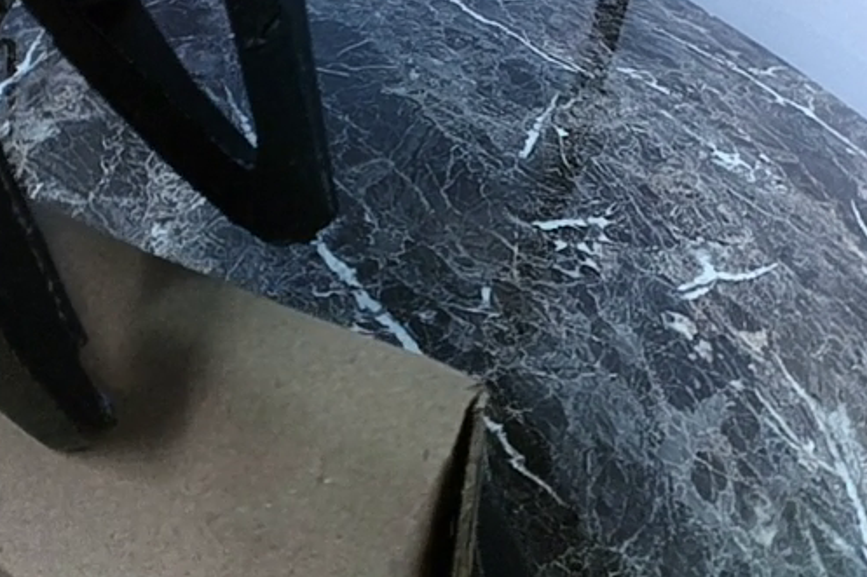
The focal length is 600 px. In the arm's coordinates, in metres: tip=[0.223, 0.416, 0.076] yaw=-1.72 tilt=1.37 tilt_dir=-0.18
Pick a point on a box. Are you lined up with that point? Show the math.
Box: at (286, 469)
Spot straight below the gripper: (434, 505)
Gap right in the picture ≈ -0.020 m
Gap up in the picture ≈ -0.015 m (measured parallel to the ground, though from here the point appears above the landing spot)
Picture right, in the arm's axes = (cos(yaw), sin(yaw)) = (cos(-1.72), sin(-1.72)) = (-0.149, -0.989)
Picture up, in the arm's axes = (-sin(yaw), cos(yaw)) = (0.989, -0.149)
Move = gap right · picture right + gap up · picture up = -0.020 · (-0.149, -0.989) + (-0.015) · (0.989, -0.149) = (-0.012, 0.022) m
New position = tip + move = (0.223, 0.416) + (-0.012, 0.022) = (0.211, 0.438) m
Distance to move = √((-0.012)² + 0.022²) = 0.025 m
Lined up (within 0.02 m)? 0.025 ≥ 0.02, so no
